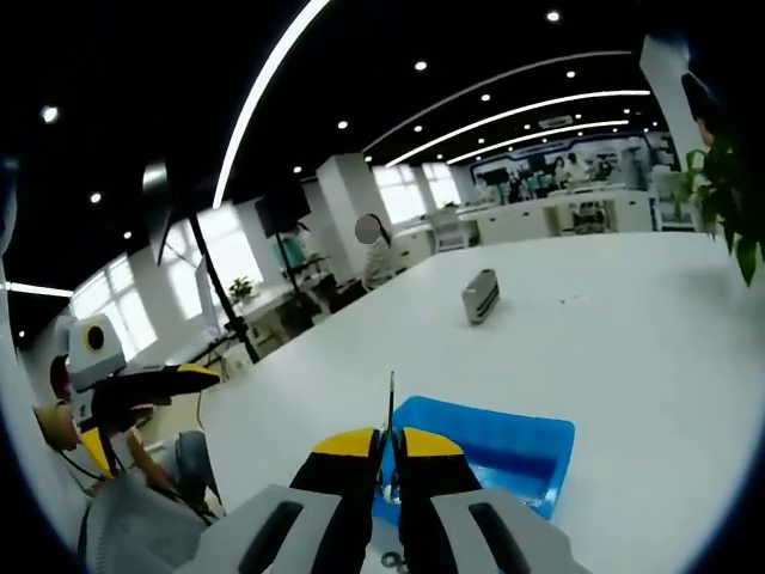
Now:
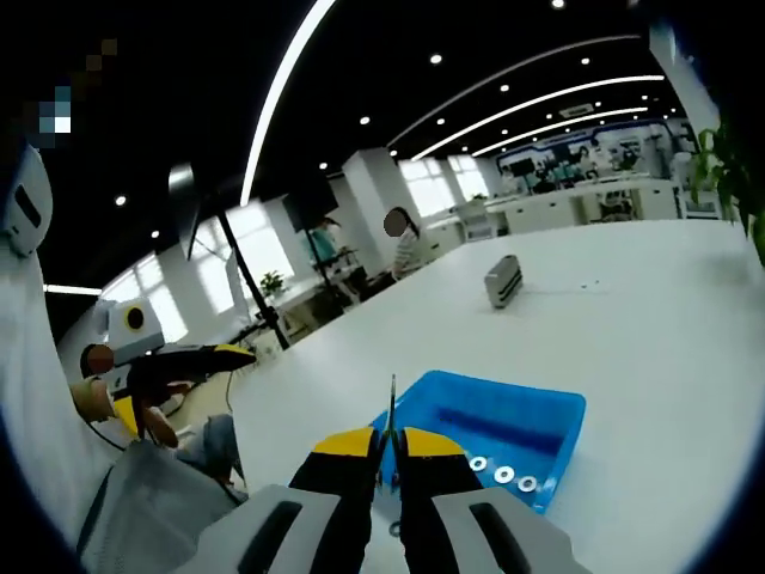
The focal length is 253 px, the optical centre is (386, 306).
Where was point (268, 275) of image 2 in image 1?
[237, 281]
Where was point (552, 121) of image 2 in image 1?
[530, 131]
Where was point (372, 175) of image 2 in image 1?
[345, 180]
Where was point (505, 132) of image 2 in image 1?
[481, 141]
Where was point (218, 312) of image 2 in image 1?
[186, 318]
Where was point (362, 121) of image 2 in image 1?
[340, 125]
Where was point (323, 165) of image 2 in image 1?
[297, 169]
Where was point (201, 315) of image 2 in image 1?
[170, 320]
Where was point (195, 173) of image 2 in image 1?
[169, 173]
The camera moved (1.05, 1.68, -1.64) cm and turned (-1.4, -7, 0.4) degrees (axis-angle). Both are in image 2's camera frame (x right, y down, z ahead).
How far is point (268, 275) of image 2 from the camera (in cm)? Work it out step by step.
Same point in image 1: (237, 281)
Lens distortion: too large to triangulate
Estimated depth ~ 298.5 cm
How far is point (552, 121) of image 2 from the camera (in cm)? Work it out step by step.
Same point in image 1: (530, 131)
Lens distortion: too large to triangulate
Estimated depth ~ 362.7 cm
